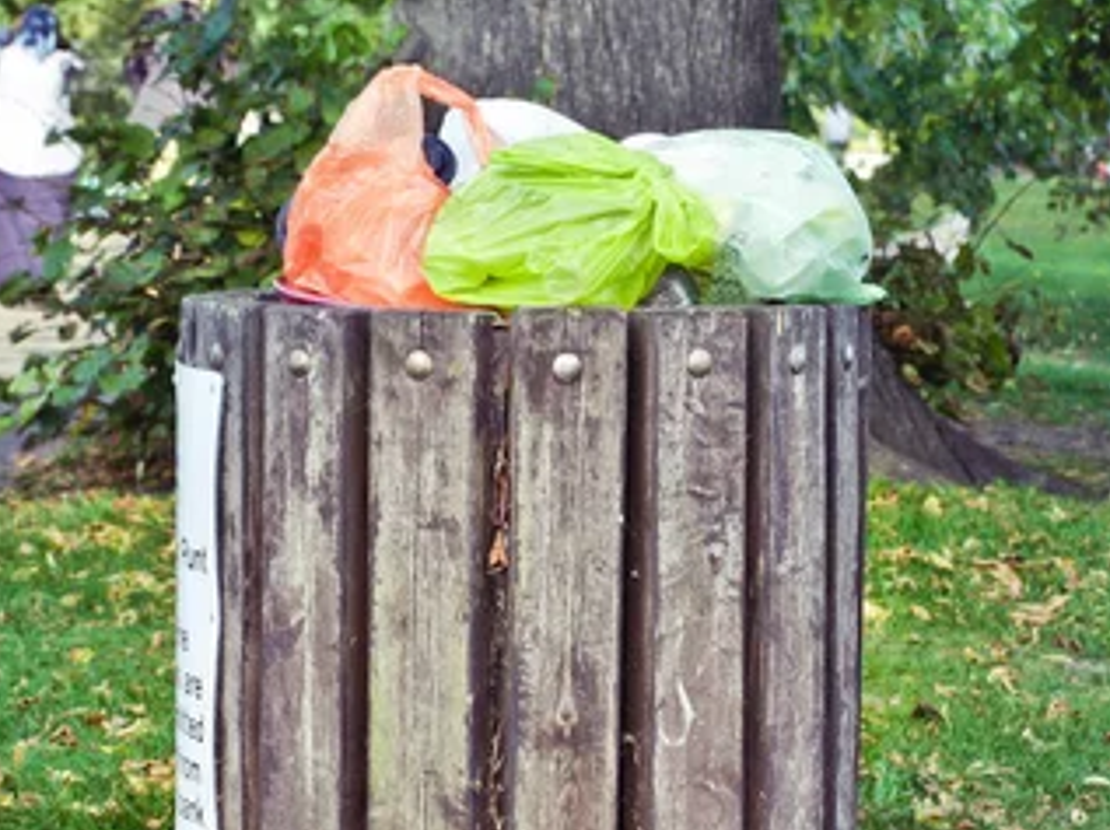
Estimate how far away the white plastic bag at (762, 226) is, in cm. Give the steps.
Endpoints: (626, 139), (882, 297)
Actual size ≈ 44.7 cm
Apparent size = √((882 - 626)² + (297 - 139)²) = 301 px
Focal length ≈ 3370 px
Distance = focal length × actual size / apparent size = 3370 × 44.7 / 301 = 500.5 cm
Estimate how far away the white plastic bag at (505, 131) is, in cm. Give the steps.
Endpoints: (451, 184), (584, 126)
Actual size ≈ 22.6 cm
Apparent size = √((584 - 451)² + (184 - 126)²) = 145 px
Distance = focal length × actual size / apparent size = 3370 × 22.6 / 145 = 525.3 cm
